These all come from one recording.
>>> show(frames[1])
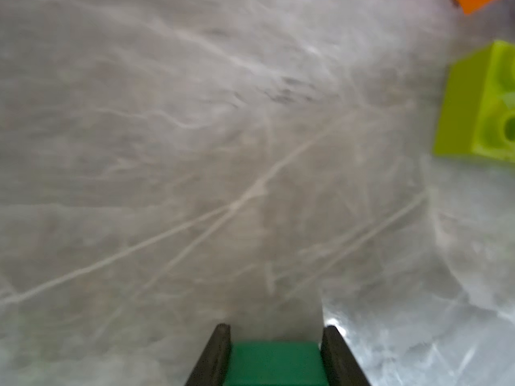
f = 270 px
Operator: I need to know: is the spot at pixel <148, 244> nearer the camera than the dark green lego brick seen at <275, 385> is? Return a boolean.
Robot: False
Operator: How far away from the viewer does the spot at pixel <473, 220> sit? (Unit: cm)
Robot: Looks like 9.9 centimeters.
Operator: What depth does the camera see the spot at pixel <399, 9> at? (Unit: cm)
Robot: That's 9.1 centimeters.
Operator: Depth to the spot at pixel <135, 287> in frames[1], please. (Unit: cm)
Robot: Close to 9.8 centimeters.
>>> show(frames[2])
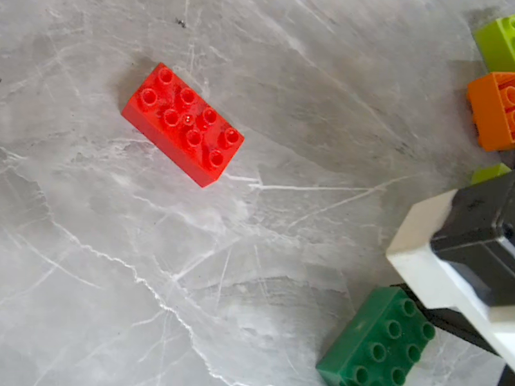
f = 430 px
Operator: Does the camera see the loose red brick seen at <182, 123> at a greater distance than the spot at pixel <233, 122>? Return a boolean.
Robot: False
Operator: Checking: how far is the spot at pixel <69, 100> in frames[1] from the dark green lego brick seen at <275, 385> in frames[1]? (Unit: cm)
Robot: Straight line: 10.4 centimeters.
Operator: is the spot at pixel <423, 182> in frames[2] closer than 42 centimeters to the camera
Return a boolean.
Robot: True
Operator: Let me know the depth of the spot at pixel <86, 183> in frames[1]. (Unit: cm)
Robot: Estimated at 9.5 centimeters.
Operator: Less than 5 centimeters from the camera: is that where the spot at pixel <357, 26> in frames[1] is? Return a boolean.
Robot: False
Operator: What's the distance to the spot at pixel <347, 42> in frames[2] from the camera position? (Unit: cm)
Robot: Somewhere near 33.2 centimeters.
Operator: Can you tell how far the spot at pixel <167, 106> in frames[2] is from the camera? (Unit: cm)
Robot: It's roughly 23.4 centimeters from the lens.
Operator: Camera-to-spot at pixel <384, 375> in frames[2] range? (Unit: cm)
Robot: 27.0 centimeters from the camera.
